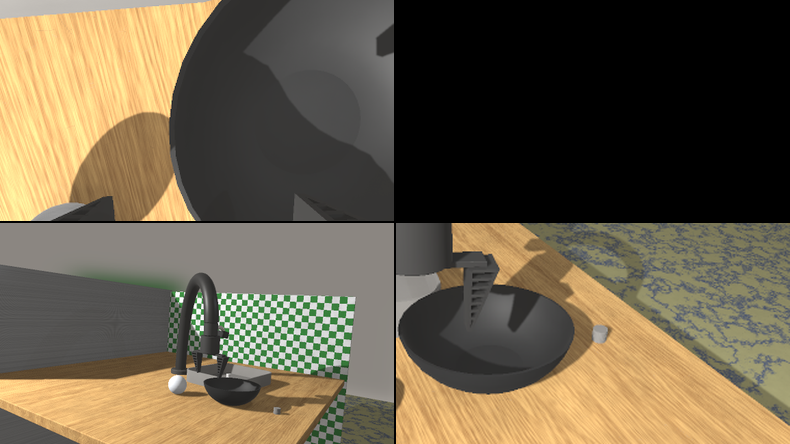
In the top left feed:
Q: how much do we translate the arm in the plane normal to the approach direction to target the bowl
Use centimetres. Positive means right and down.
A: 11, -5
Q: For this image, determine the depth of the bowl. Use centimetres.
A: 20
